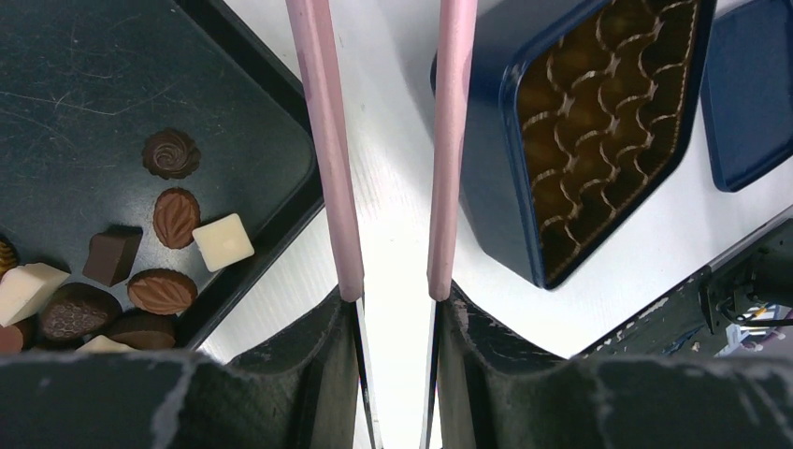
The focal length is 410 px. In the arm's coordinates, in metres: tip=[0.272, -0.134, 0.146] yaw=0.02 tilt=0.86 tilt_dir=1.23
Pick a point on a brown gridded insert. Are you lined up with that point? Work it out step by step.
Brown gridded insert: at (601, 89)
Spot straight below the gripper: (322, 236)
Gap right in the image ≈ 0.197 m
Gap up in the image ≈ 0.105 m
Image right, in the arm's axes = (cos(yaw), sin(yaw)) = (cos(0.02), sin(0.02)) = (1.000, 0.020)
Image up, in the arm's axes = (-sin(yaw), cos(yaw)) = (-0.020, 1.000)
Move = gap right × image right + gap up × image up = 0.197 × (1.000, 0.020) + 0.105 × (-0.020, 1.000) = (0.195, 0.109) m
Target = tip + move = (0.272, -0.134) + (0.195, 0.109) = (0.467, -0.025) m
Distance to move = √(0.195² + 0.109²) = 0.223 m
Lined up (within 0.02 m)? 0.223 ≥ 0.02, so no
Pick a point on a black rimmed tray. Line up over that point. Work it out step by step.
Black rimmed tray: at (122, 69)
Spot straight below the gripper: (322, 236)
Gap right in the image ≈ -0.109 m
Gap up in the image ≈ 0.098 m
Image right, in the arm's axes = (cos(yaw), sin(yaw)) = (cos(0.02), sin(0.02)) = (1.000, 0.020)
Image up, in the arm's axes = (-sin(yaw), cos(yaw)) = (-0.020, 1.000)
Move = gap right × image right + gap up × image up = -0.109 × (1.000, 0.020) + 0.098 × (-0.020, 1.000) = (-0.111, 0.096) m
Target = tip + move = (0.272, -0.134) + (-0.111, 0.096) = (0.161, -0.038) m
Distance to move = √((-0.111)² + 0.096²) = 0.147 m
Already lined up (within 0.02 m)? 0.147 ≥ 0.02, so no
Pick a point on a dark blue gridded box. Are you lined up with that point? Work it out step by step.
Dark blue gridded box: at (587, 65)
Spot straight below the gripper: (322, 236)
Gap right in the image ≈ 0.181 m
Gap up in the image ≈ 0.119 m
Image right, in the arm's axes = (cos(yaw), sin(yaw)) = (cos(0.02), sin(0.02)) = (1.000, 0.020)
Image up, in the arm's axes = (-sin(yaw), cos(yaw)) = (-0.020, 1.000)
Move = gap right × image right + gap up × image up = 0.181 × (1.000, 0.020) + 0.119 × (-0.020, 1.000) = (0.179, 0.123) m
Target = tip + move = (0.272, -0.134) + (0.179, 0.123) = (0.451, -0.011) m
Distance to move = √(0.179² + 0.123²) = 0.217 m
Lined up (within 0.02 m)? 0.217 ≥ 0.02, so no
